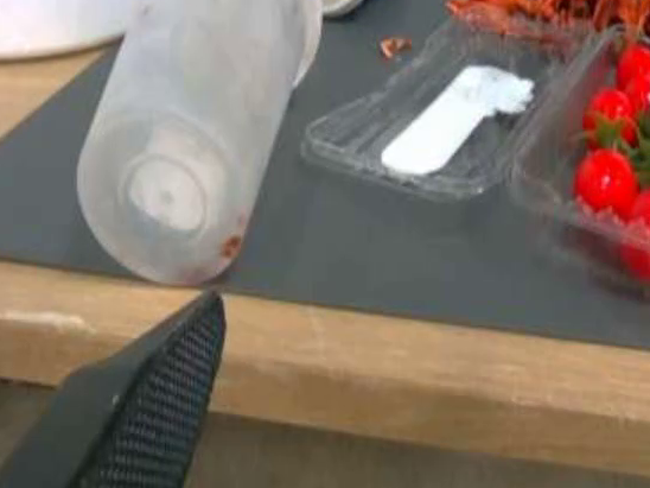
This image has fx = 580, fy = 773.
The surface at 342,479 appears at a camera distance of 115cm.
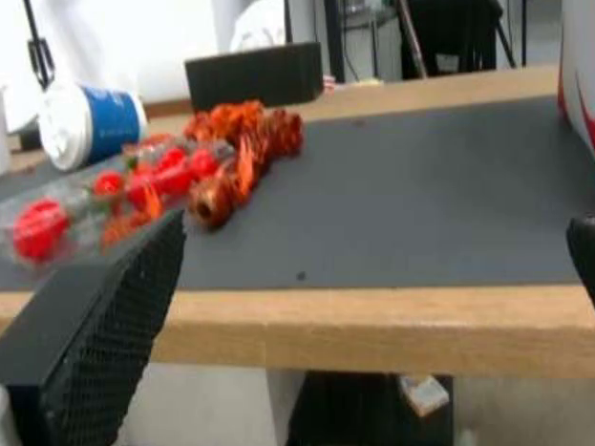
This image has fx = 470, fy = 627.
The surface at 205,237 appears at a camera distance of 37cm.
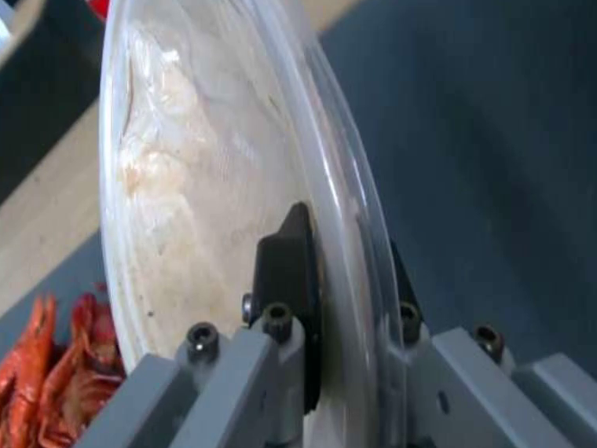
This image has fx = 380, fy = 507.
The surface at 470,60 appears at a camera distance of 20cm.
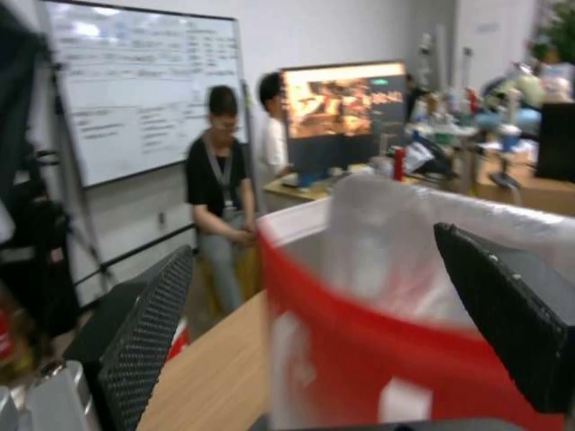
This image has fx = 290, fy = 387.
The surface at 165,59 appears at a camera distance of 242cm.
